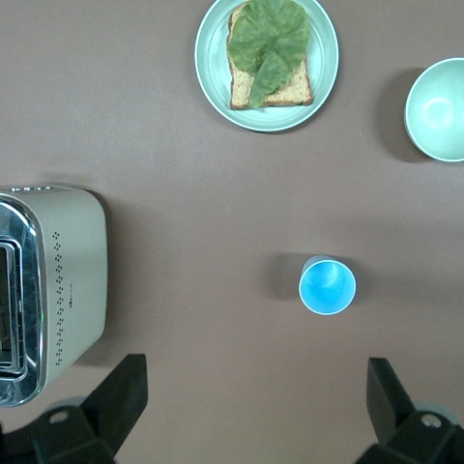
### Work out how much the end effector should move sideways and vertically to point at the toaster near (39, 236). No need to be exact.
Left 25 cm, then up 4 cm.

### From the tips of the fingers, how far forward along the approach axis is the toaster near (39, 236)? No need to be exact.
About 24 cm.

### Is the cup near (327, 280) located at the right of the gripper, in this picture?
Yep.

